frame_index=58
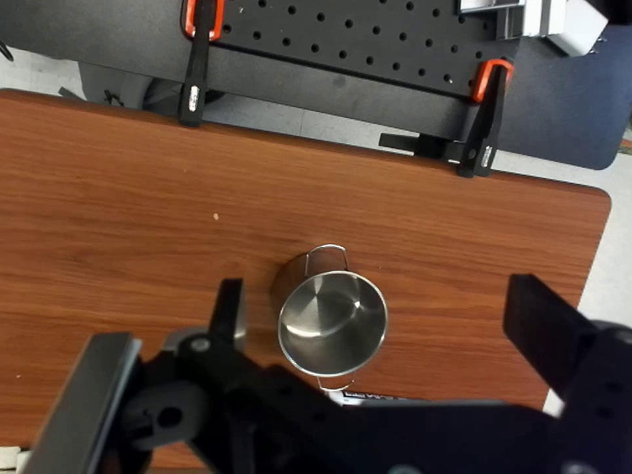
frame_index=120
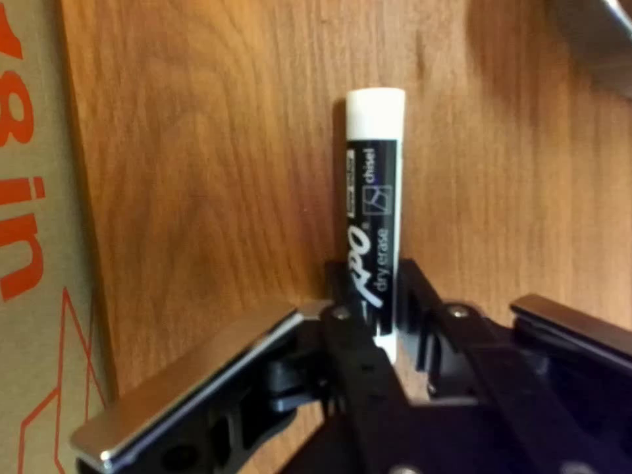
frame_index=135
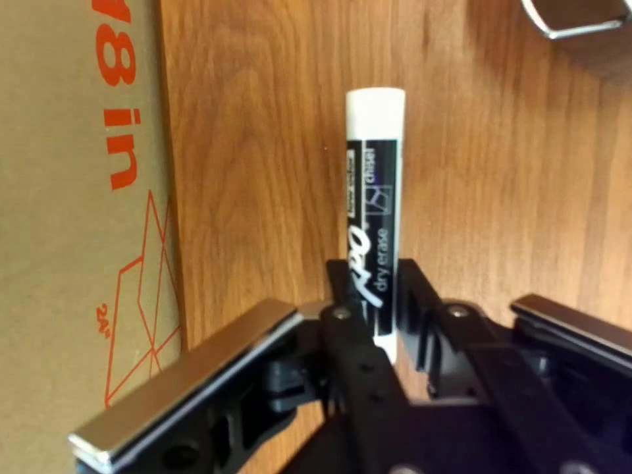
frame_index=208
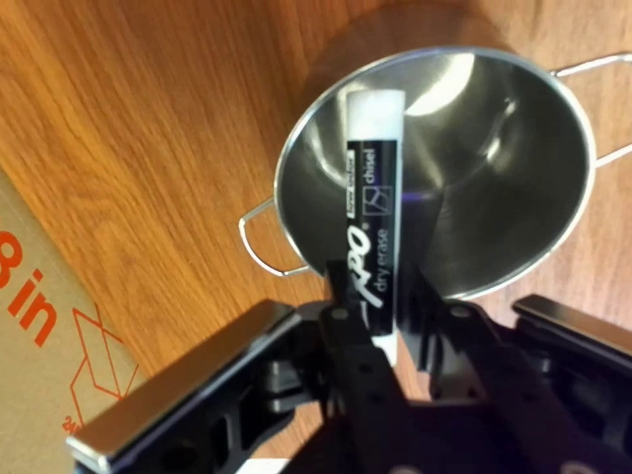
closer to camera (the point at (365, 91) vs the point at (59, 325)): point at (365, 91)
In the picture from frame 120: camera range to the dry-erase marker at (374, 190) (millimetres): 154
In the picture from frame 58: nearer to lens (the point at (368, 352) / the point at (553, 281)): point at (368, 352)
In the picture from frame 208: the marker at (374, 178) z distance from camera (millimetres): 152
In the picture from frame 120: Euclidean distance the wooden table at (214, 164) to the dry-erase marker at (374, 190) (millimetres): 57
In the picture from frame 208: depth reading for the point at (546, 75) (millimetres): 136
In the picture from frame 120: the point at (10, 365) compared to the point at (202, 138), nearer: point at (10, 365)
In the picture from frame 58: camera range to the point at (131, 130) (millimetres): 399
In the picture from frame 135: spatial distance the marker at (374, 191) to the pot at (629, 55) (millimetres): 94
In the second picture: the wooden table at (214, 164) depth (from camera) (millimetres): 168
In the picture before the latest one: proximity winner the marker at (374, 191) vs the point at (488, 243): marker at (374, 191)
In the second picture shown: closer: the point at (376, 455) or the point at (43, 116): point at (376, 455)
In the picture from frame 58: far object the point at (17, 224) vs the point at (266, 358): point at (266, 358)
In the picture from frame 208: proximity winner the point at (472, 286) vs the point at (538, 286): point at (472, 286)
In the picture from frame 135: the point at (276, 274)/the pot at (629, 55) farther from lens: point at (276, 274)
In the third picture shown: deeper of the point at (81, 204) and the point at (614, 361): point at (81, 204)
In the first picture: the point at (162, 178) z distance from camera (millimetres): 416
